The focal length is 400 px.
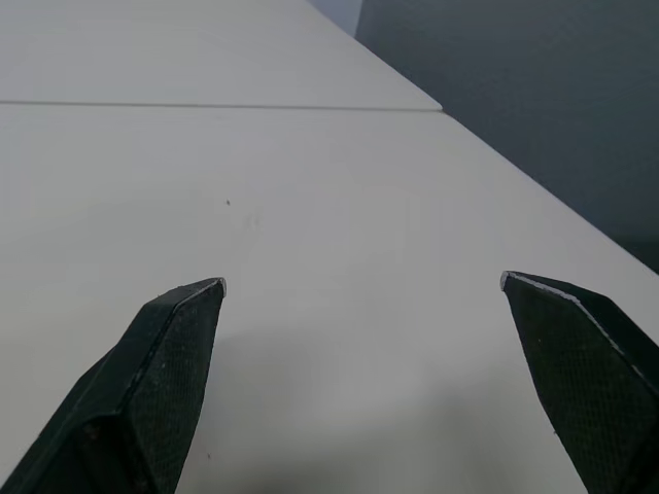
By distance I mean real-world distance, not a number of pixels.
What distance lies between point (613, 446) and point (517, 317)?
0.04m

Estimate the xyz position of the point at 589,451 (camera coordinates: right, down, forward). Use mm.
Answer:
(45, 36, 70)

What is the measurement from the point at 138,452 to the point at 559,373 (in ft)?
0.25

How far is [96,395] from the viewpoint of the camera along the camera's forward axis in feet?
0.19

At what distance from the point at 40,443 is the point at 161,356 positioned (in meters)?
0.02

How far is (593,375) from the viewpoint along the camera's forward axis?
0.226ft

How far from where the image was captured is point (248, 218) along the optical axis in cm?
17.9

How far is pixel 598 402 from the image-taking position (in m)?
0.07

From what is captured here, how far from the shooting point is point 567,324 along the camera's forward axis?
76mm

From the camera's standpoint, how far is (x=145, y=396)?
0.06 metres

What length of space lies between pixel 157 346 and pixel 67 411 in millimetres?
15

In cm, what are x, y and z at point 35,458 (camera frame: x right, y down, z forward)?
(-4.0, 2.8, 5.3)

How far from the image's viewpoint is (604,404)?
0.07m

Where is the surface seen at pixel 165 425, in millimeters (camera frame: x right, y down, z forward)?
(-28, 30, 68)

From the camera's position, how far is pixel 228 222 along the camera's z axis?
174mm

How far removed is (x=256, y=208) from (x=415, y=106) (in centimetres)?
22.6

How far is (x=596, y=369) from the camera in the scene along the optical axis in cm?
6.8
